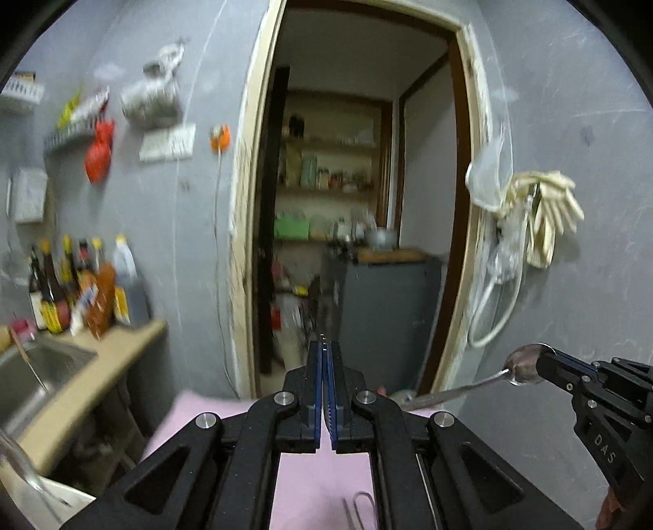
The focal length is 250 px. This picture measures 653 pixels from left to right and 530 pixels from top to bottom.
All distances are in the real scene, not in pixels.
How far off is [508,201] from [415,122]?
3.771 ft

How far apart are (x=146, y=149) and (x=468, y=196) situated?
985 millimetres

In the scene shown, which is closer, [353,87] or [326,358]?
[326,358]

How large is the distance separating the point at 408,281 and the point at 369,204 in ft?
3.494

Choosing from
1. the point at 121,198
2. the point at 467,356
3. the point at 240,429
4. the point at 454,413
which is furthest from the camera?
the point at 454,413

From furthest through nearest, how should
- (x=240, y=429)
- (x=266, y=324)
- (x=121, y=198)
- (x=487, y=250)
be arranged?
1. (x=266, y=324)
2. (x=487, y=250)
3. (x=121, y=198)
4. (x=240, y=429)

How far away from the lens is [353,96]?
154.0cm

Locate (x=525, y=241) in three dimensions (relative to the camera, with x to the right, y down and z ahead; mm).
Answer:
(546, -114, 508)

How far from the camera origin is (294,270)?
1.972m

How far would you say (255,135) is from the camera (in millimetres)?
564

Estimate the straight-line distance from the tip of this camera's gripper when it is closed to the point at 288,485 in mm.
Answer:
245

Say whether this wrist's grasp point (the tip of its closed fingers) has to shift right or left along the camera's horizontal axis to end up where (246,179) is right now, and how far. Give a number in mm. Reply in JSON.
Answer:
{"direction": "left", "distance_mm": 194}

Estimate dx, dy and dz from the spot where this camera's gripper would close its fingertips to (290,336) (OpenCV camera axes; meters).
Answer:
(-0.215, 0.314, 1.494)

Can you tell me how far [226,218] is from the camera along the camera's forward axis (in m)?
0.589

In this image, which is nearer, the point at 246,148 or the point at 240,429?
the point at 240,429

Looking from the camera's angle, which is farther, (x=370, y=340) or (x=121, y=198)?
(x=370, y=340)

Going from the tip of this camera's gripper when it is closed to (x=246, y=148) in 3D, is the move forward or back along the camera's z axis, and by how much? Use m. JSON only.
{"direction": "forward", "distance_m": 0.420}

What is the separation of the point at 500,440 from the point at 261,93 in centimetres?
129.1

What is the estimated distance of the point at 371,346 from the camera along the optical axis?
1.133 m

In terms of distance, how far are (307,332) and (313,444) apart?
5.461 ft

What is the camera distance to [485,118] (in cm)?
56.2

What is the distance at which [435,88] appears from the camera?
1.009 m

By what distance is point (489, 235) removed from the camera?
657mm

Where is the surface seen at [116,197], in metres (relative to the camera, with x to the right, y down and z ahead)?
(-0.602, -0.253, 0.516)

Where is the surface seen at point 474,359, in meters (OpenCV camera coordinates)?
(0.555, 0.276, 0.768)

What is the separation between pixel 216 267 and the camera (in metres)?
0.616

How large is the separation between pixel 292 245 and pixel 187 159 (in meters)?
1.428
